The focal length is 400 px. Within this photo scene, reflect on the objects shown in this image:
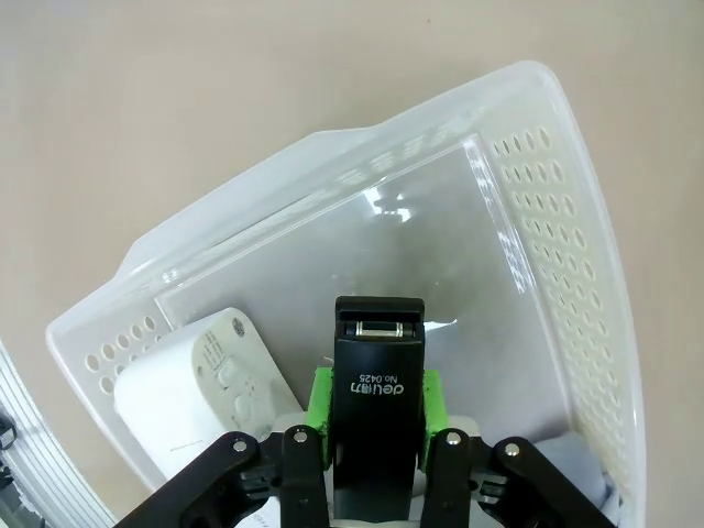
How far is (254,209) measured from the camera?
4.70 inches

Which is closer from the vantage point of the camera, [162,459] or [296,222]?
[162,459]

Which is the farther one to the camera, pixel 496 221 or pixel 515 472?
pixel 496 221

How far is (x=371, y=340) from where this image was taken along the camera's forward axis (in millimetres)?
112

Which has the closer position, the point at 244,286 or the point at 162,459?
the point at 162,459

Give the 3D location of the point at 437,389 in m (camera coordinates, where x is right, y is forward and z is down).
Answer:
(0.028, 0.128, 0.039)

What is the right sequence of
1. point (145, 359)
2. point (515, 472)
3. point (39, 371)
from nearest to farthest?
1. point (515, 472)
2. point (145, 359)
3. point (39, 371)

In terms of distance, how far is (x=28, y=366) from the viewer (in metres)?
0.236

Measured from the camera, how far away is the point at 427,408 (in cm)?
11.8

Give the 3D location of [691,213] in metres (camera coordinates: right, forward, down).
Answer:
(0.201, 0.173, -0.035)

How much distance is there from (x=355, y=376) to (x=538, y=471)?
0.189 ft

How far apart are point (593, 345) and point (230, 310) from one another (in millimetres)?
166

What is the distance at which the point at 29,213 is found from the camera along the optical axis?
0.204 meters

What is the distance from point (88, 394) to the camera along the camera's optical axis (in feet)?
0.459

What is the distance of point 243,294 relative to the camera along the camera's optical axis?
0.202 m

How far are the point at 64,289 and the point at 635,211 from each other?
35.0 cm

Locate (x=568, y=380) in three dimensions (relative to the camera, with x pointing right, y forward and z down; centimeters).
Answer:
(11.9, 19.3, 6.0)

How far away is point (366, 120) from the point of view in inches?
7.05

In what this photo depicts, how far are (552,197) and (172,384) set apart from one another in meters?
0.157

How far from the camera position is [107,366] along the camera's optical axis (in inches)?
5.97

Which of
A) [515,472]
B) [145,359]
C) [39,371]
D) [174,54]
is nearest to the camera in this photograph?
[515,472]

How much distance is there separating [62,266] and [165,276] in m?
0.088

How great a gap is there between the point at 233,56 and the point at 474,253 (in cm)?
15.7
